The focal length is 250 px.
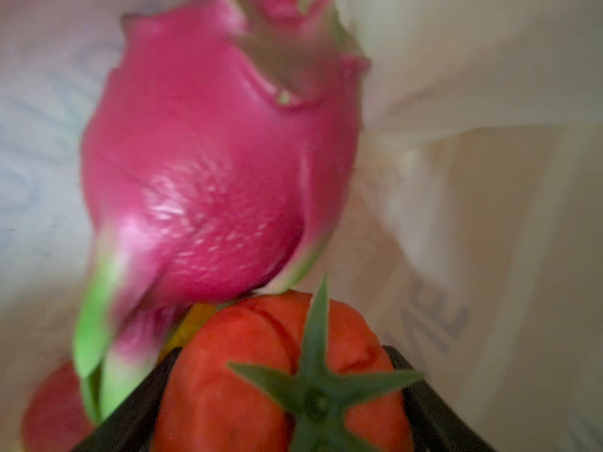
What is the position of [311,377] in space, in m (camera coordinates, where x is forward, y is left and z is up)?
(0.063, -0.002, -0.034)

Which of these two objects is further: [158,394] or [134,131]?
[158,394]

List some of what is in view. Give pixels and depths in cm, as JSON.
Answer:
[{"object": "green calyx", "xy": [279, 391], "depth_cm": 5.9}, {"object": "pink dragon fruit", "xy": [213, 187], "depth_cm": 5.3}]

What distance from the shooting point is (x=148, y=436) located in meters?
0.067

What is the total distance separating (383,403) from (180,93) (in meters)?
0.084

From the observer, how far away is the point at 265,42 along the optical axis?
5.2cm

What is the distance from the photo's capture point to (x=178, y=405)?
60 millimetres

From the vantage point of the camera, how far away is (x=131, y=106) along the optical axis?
49mm

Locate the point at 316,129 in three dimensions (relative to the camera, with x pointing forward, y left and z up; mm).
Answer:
(57, -3, 20)

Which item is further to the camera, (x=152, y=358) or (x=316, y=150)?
(x=152, y=358)

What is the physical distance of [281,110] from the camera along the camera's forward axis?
0.053 metres

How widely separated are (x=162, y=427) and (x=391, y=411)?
2.28 inches

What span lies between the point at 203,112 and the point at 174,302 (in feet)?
0.168

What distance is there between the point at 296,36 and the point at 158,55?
30mm

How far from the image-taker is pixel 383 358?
7.7 cm

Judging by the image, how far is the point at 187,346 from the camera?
70 millimetres

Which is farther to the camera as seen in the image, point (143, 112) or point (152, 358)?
point (152, 358)

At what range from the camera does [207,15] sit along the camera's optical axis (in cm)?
5.0
